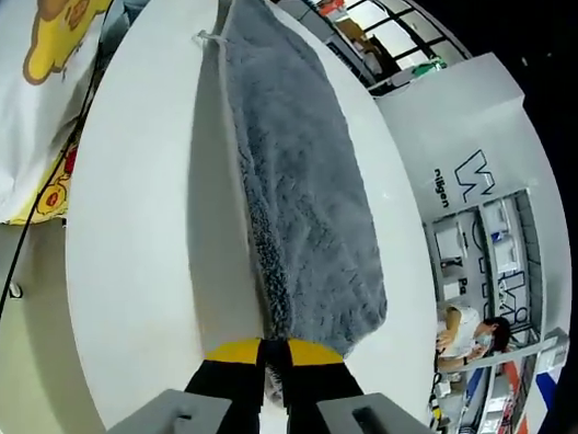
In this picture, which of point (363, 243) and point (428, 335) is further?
point (428, 335)

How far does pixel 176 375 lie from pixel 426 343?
0.778 metres

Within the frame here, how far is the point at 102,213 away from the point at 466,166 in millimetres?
2828

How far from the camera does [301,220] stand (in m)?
0.221

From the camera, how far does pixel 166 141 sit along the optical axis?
153 millimetres

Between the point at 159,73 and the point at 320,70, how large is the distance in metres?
0.411

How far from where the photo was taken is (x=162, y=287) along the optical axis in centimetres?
12.1

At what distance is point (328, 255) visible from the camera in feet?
0.763

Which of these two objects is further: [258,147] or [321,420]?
[258,147]

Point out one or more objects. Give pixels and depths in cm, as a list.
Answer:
- table (141, 254): 11.8 cm
- white lettered counter (470, 189): 192.7 cm

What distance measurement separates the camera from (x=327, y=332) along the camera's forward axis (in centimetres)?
20.5

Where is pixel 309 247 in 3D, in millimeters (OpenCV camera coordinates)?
(19, 29, 218)

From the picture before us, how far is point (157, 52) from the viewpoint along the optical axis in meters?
0.164

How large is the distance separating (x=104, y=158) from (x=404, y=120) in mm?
2916

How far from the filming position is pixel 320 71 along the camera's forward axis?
45.5 cm

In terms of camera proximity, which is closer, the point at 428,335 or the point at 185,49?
the point at 185,49

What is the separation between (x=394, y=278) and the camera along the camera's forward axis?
17.05 inches

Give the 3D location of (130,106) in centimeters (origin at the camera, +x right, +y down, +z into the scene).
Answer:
(-12.1, -8.8, 13.4)
